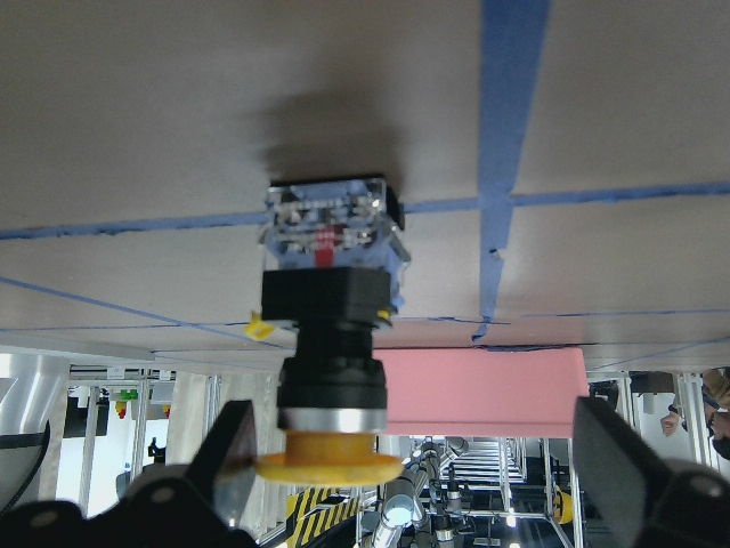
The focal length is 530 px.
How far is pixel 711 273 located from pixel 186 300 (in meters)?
0.29

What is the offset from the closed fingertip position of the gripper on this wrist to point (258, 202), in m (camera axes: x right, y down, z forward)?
(-0.047, -0.060, 0.006)

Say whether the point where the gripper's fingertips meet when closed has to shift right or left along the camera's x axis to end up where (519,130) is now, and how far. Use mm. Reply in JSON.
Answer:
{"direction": "right", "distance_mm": 21}

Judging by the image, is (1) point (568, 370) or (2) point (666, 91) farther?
(1) point (568, 370)

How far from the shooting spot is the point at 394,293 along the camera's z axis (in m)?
0.14

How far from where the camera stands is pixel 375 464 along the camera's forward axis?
0.13 meters

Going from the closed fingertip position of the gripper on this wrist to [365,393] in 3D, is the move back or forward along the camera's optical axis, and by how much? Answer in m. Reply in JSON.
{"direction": "back", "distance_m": 0.026}

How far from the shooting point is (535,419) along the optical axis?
0.60 m

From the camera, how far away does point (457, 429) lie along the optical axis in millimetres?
612

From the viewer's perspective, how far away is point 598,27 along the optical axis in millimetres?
86

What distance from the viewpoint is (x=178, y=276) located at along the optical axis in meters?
0.27

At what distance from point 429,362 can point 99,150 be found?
1.787 ft

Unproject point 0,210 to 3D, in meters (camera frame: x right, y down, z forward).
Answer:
(-0.122, -0.020, 0.174)

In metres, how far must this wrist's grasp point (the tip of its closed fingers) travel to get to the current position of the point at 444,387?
0.48

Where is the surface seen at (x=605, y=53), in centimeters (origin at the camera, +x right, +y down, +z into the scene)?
(4.0, -3.8, 9.2)

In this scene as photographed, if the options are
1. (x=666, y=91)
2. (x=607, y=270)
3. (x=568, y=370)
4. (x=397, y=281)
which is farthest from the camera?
(x=568, y=370)

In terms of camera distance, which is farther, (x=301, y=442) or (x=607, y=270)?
(x=607, y=270)

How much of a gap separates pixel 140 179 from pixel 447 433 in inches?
20.87

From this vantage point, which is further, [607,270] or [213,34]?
[607,270]

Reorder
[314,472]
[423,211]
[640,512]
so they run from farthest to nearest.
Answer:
[423,211], [314,472], [640,512]

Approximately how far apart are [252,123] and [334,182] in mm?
32

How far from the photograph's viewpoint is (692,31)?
0.09 metres

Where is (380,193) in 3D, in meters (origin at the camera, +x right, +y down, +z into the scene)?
(0.002, -0.021, 0.140)

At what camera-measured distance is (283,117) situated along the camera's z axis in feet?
0.38

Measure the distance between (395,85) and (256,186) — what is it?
6.4 cm

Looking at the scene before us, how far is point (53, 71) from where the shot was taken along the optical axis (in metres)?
0.10

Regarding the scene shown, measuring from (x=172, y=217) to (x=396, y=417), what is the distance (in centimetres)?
49.4
